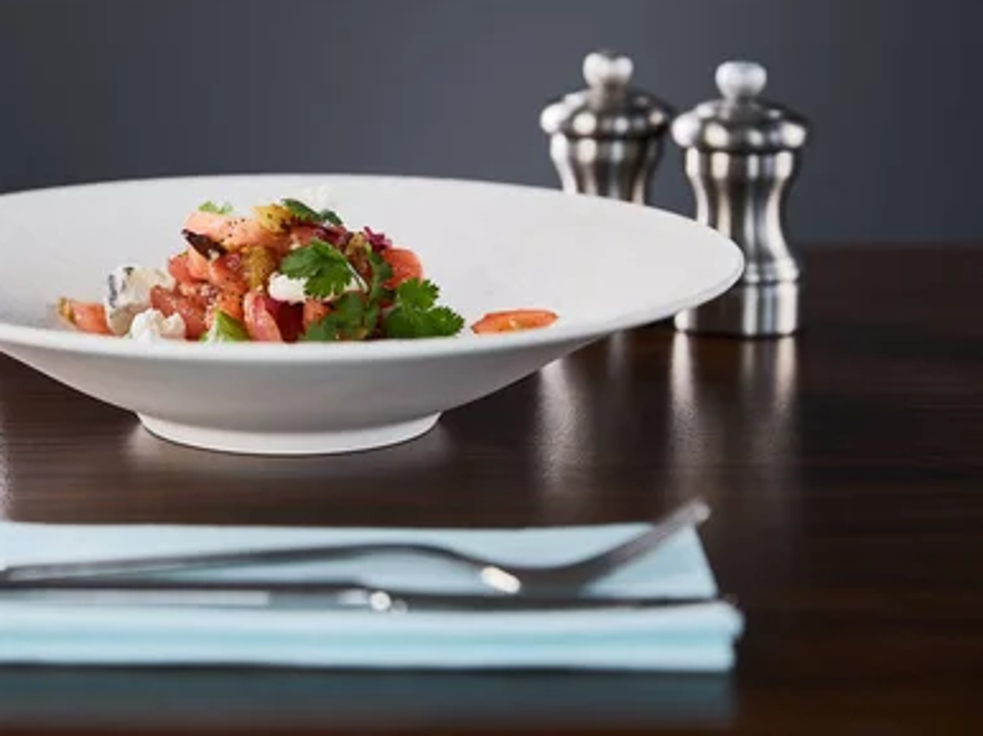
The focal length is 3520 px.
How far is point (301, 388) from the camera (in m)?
0.980
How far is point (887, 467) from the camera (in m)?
1.019
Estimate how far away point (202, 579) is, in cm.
88.1
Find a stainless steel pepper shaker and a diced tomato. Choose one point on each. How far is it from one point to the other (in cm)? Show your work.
Stainless steel pepper shaker: at (744, 199), depth ~ 119.6 cm
Diced tomato: at (513, 322), depth ~ 108.7 cm
Difference across the image ~ 9.3 cm
Depth difference = 119.6 - 108.7 = 10.9 cm
Straight-line distance = sqrt(difference across the image**2 + depth difference**2) = sqrt(9.3**2 + 10.9**2) = 14.3 cm
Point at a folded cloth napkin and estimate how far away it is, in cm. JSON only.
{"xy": [322, 630], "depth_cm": 85.4}
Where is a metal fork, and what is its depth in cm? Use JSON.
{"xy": [350, 553], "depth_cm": 88.6}
